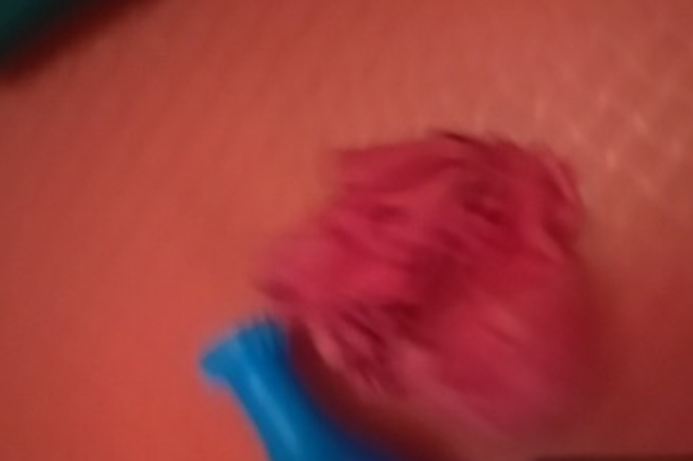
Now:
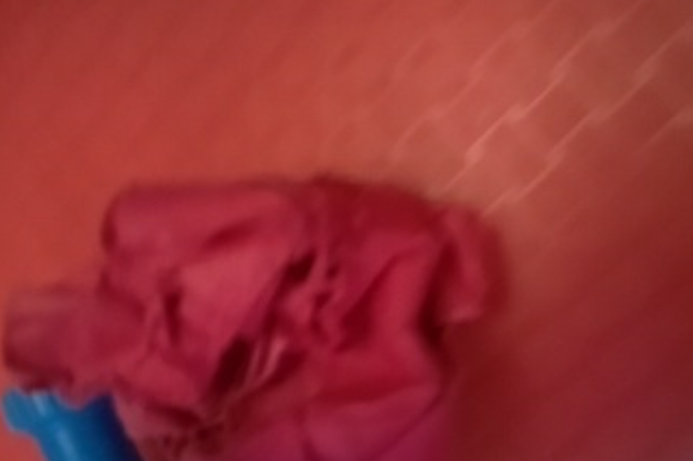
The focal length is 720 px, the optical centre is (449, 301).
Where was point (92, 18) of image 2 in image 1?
[210, 66]
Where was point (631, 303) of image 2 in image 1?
[683, 201]
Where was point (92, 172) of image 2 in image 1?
[225, 189]
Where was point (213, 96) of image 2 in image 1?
[322, 108]
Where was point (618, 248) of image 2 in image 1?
[664, 160]
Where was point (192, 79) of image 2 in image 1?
[302, 97]
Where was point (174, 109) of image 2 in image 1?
[290, 124]
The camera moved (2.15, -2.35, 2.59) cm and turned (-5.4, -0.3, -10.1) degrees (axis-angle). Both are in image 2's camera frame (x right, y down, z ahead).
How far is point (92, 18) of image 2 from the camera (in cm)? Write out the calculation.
Same point in image 1: (210, 66)
Lens distortion: too large to triangulate
Depth by eye ~ 11.8 cm
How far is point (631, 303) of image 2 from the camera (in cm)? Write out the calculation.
Same point in image 1: (683, 201)
Lens distortion: small
Without the rotation = (683, 201) rotated by (5.4, 0.3, 10.1) degrees = (711, 175)
Disparity in y = 175 - 303 = -128 px
Pixels from centre = 175 - 301 = -126 px
Depth = (focal length * move down - pixels from centre * move ahead) / disparity = (720 * (-2.35) - (-126) * 2.59) / (-128) = (-1692 - (-326.34)) / (-128) = -1365.66 / (-128) = 10.7 cm
